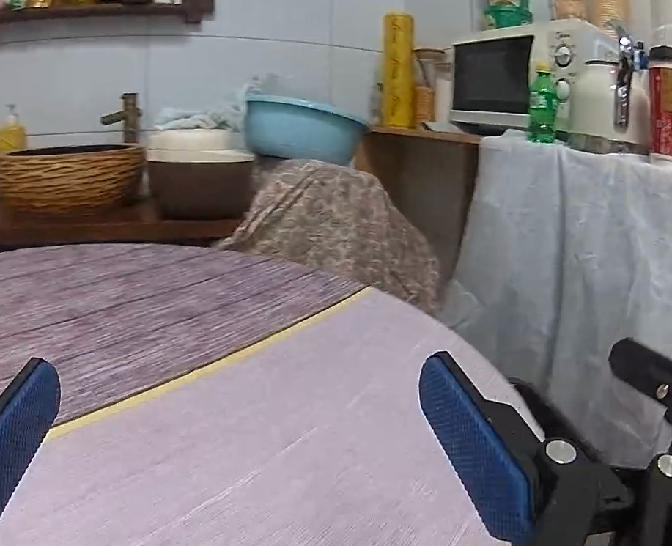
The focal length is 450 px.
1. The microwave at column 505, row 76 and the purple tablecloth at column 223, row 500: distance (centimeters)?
approximately 102.1 centimeters
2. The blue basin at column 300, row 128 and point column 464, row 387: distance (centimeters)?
approximately 97.8 centimeters
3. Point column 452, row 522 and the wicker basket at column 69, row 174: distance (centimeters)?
approximately 89.3 centimeters
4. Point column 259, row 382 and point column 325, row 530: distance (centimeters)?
approximately 16.2 centimeters
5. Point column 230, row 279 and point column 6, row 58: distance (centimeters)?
approximately 107.1 centimeters
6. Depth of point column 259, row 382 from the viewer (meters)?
approximately 0.366 meters
